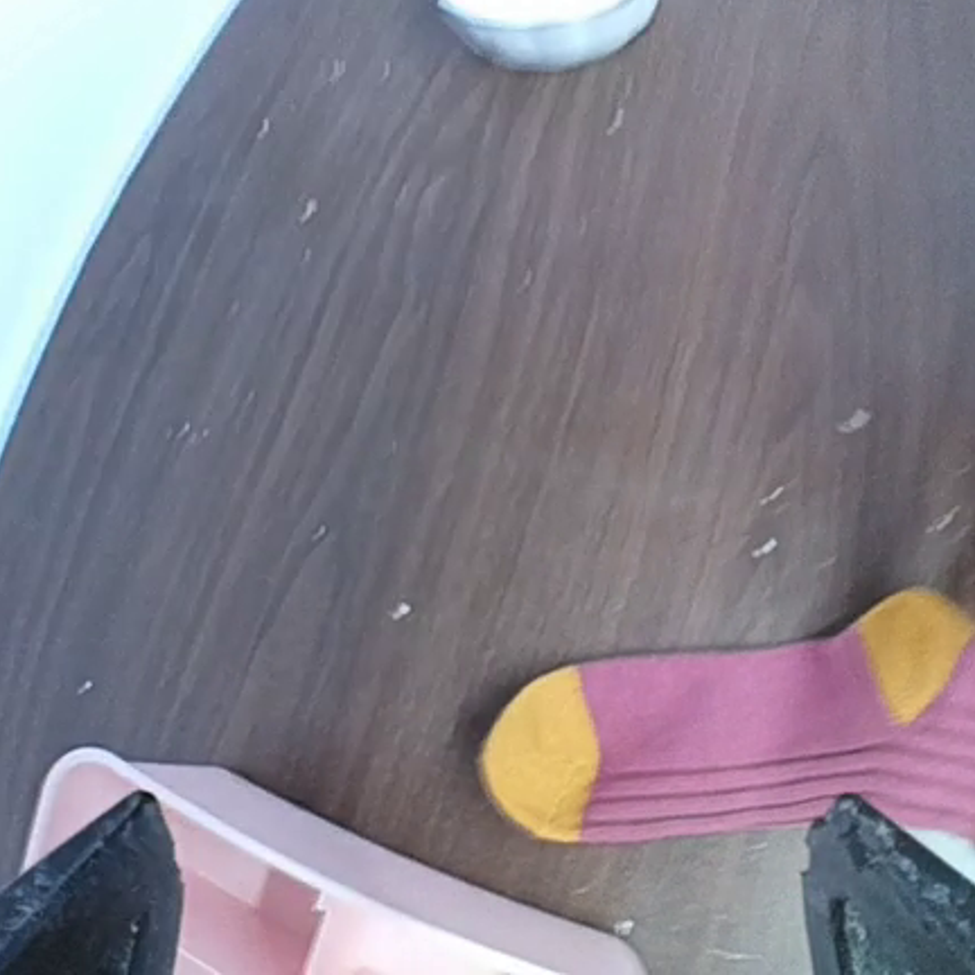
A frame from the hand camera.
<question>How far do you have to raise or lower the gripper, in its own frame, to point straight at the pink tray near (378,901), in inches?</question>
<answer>Shift 5.0 in down.</answer>
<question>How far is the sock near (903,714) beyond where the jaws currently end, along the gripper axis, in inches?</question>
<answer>5.0 in from the fingertips.</answer>
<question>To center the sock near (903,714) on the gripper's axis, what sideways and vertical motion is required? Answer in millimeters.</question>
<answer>You'd move 160 mm to the right and 108 mm down.</answer>
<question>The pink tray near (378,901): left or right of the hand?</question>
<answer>Left.</answer>
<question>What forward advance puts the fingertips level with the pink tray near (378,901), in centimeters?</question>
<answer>7.0 cm or so.</answer>
